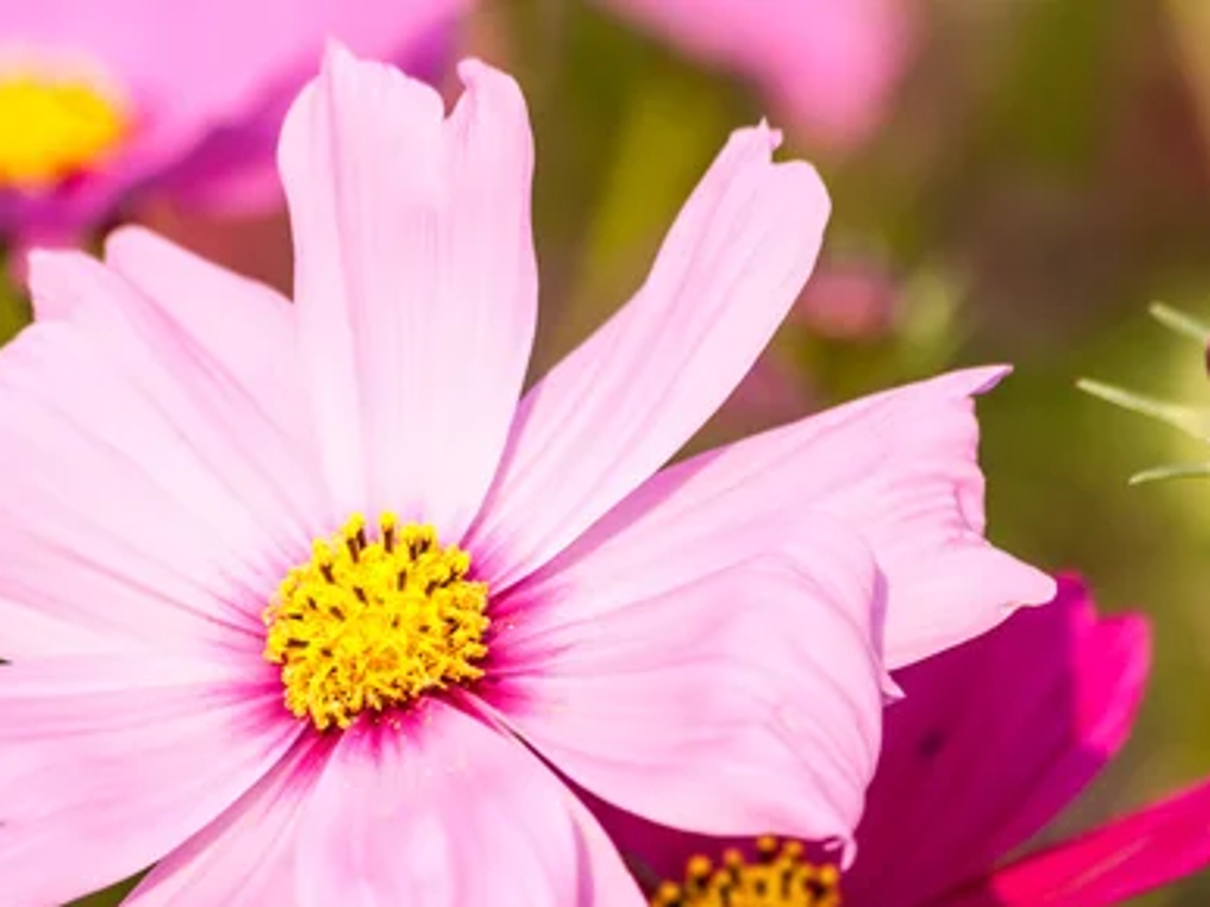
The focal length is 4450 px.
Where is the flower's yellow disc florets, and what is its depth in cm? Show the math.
Pixel: (376, 623)
Edge pixels: (282, 667), (483, 583)
Apparent span = sqrt((483 - 282)^2 + (667 - 583)^2) = 218 px
Actual span ≈ 1.3 cm
Distance from the camera = focal length * actual span / apparent span = 4450 * 1.3 / 218 = 26.5 cm
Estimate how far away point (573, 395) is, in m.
0.273
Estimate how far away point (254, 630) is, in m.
0.277
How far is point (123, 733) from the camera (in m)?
0.261
